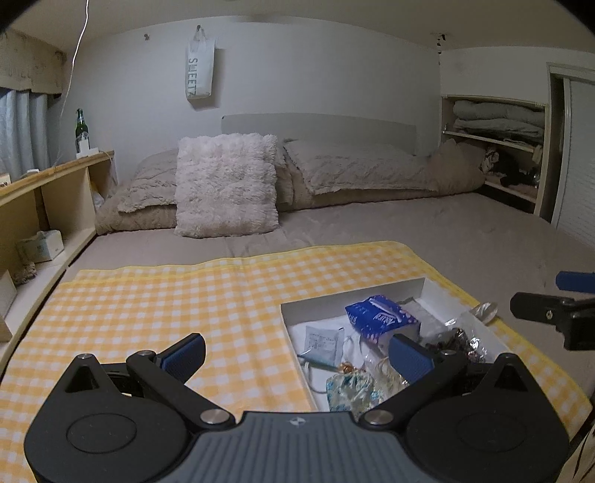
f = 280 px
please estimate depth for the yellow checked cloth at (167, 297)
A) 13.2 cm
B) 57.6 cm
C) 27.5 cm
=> B
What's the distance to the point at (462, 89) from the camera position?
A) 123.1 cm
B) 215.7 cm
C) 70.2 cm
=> A
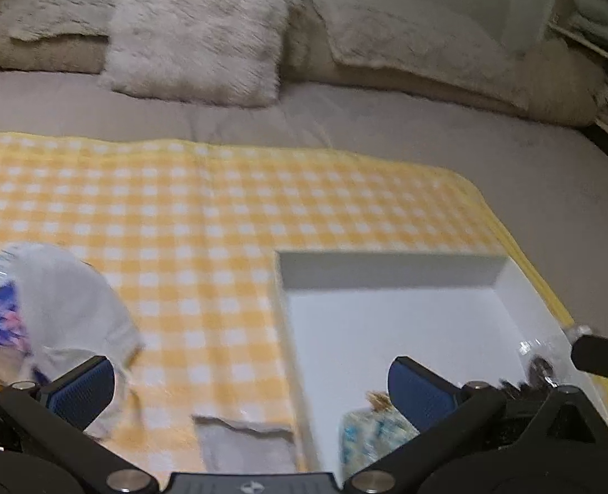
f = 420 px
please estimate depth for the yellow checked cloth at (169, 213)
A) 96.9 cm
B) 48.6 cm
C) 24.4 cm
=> B
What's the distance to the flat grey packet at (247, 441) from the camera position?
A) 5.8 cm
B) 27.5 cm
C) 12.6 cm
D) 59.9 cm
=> B
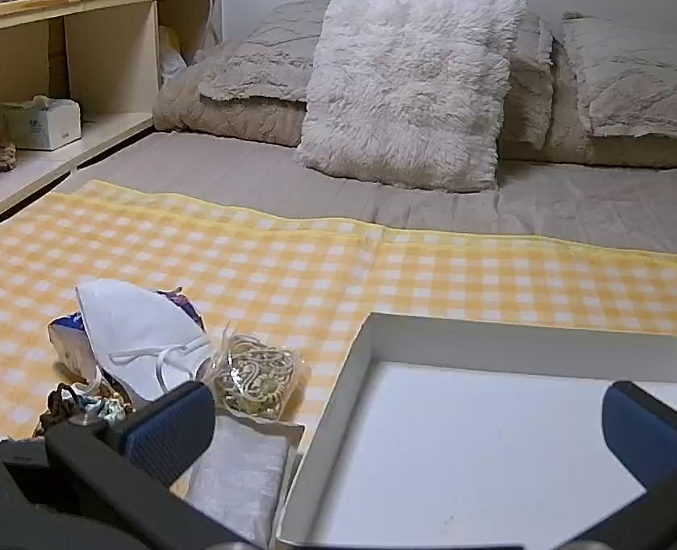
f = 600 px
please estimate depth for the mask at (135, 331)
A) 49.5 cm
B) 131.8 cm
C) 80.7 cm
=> A
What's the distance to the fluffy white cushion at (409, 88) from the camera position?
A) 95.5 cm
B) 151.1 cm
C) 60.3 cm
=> A
